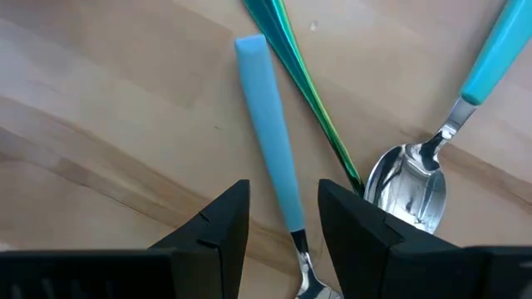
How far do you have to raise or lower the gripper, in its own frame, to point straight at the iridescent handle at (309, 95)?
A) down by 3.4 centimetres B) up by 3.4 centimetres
B) up by 3.4 centimetres
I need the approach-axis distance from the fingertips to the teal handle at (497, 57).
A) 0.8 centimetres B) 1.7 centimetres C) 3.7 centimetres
C) 3.7 centimetres
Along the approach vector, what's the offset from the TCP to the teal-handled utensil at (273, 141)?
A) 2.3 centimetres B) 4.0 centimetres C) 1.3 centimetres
A) 2.3 centimetres
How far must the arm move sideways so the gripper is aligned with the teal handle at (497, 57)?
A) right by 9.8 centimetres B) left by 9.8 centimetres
A) right by 9.8 centimetres
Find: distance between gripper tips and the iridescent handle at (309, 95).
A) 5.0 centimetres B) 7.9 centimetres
A) 5.0 centimetres
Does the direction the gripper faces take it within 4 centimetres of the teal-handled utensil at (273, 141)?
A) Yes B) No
A) Yes
